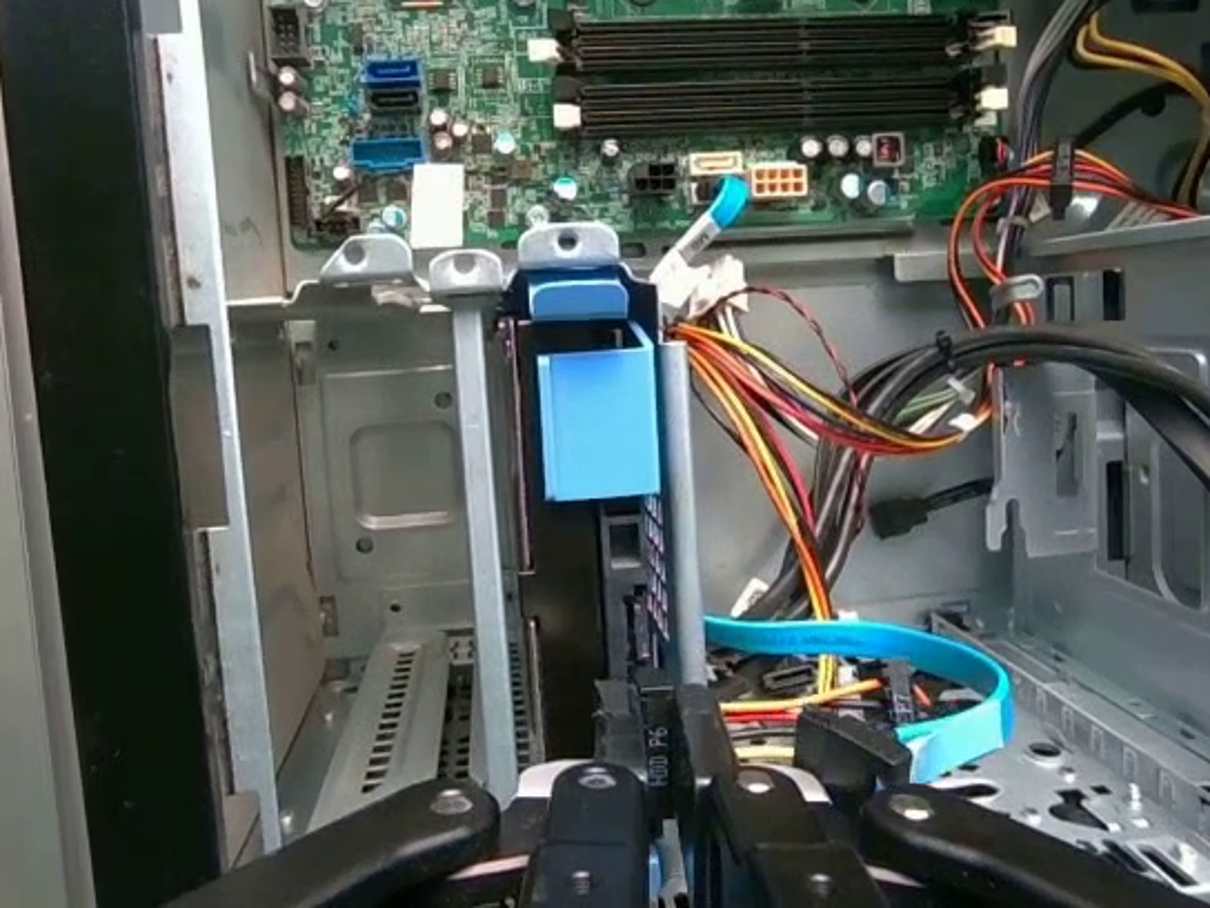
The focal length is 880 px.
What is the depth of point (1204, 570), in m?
0.23
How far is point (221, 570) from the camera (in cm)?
13.9
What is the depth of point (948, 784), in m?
0.22
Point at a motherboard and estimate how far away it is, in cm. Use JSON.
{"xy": [568, 30], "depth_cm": 26.8}
